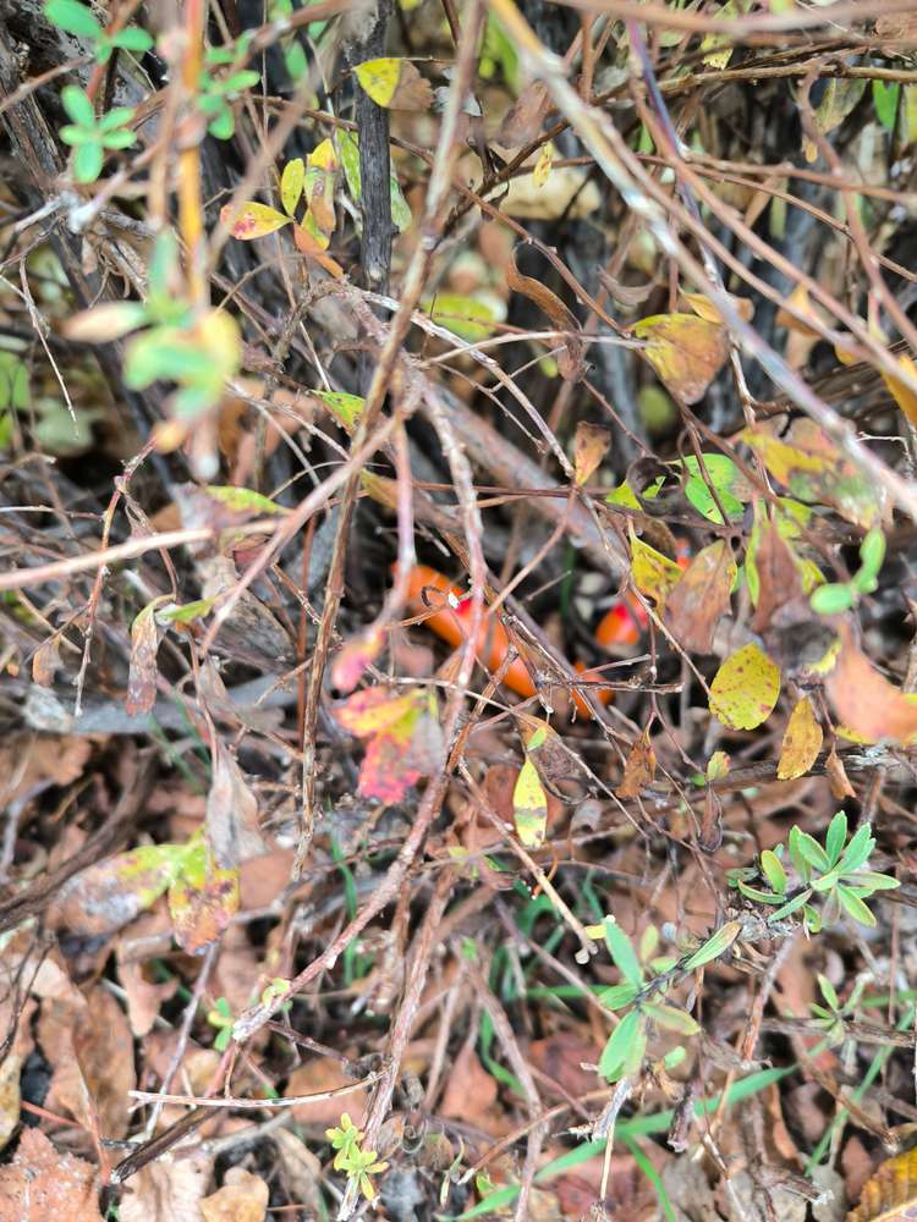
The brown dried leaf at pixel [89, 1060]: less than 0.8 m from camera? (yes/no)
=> Yes.
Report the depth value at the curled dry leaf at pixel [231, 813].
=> 0.339 m.
